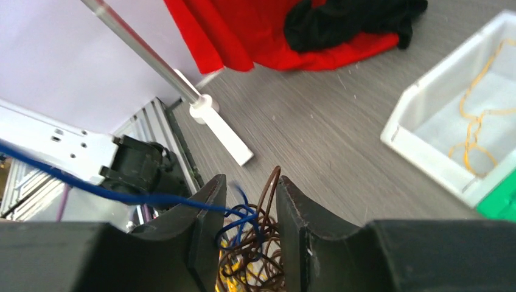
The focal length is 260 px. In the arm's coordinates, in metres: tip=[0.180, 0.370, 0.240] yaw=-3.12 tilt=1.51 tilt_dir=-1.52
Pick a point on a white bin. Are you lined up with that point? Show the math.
White bin: pixel (427, 125)
Spot straight below the gripper: (331, 262)
Offset right in the image ~ 0.153 m
Offset up in the image ~ 0.153 m
Image right, in the arm's axes = (cos(yaw), sin(yaw)) = (cos(-3.12), sin(-3.12)) = (-1.000, -0.022)
Image up, in the arm's axes = (-sin(yaw), cos(yaw)) = (0.022, -1.000)
Move = offset right * image right + offset up * image up = 0.153 * (-1.000, -0.022) + 0.153 * (0.022, -1.000) = (-0.150, -0.156) m
Goal = tip + move = (0.180, 0.370) + (-0.150, -0.156) = (0.030, 0.214) m
Distance to move = sqrt((-0.150)**2 + (-0.156)**2) = 0.216 m
Lined up (within 0.02 m)? 0.216 >= 0.02, so no
